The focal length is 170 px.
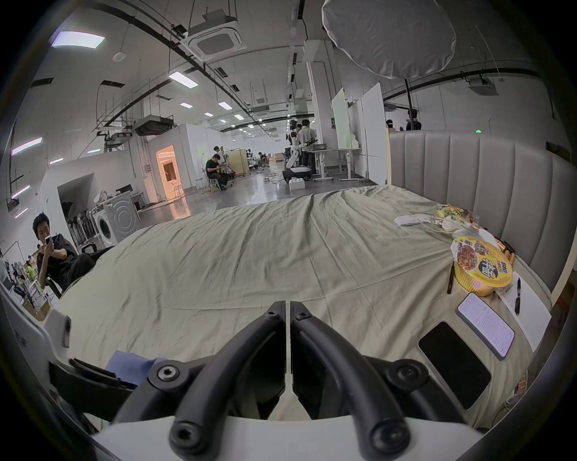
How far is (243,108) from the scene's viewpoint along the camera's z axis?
19.747ft

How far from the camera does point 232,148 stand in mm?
6576

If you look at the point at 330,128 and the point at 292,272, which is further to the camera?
the point at 330,128

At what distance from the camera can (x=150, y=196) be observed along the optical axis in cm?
557.7

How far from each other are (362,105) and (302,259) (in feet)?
11.637

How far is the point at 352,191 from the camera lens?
0.929 metres

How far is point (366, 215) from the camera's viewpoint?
60.8 centimetres

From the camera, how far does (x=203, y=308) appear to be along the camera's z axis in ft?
1.024

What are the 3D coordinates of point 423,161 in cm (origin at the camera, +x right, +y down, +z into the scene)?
(66.1, -33.8, 62.0)

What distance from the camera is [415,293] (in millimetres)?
262

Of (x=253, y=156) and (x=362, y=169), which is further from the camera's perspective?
(x=253, y=156)

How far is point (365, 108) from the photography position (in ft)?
7.978

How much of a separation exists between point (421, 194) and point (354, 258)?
25.77 inches

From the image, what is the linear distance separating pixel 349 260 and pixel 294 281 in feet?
0.486

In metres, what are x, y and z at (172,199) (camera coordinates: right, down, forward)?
(-4.686, -1.276, 5.755)

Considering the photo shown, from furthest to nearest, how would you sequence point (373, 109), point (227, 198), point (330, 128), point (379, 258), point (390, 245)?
point (330, 128), point (227, 198), point (373, 109), point (390, 245), point (379, 258)

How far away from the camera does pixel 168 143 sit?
5407 mm

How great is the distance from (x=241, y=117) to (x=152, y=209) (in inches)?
208.21

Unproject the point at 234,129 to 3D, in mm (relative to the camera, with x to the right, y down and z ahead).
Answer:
(-2334, -4385, 6334)

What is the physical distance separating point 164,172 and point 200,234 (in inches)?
303.45

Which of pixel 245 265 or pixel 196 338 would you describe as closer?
pixel 196 338

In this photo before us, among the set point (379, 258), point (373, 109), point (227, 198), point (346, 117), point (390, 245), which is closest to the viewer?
point (379, 258)

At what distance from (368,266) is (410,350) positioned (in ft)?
0.721
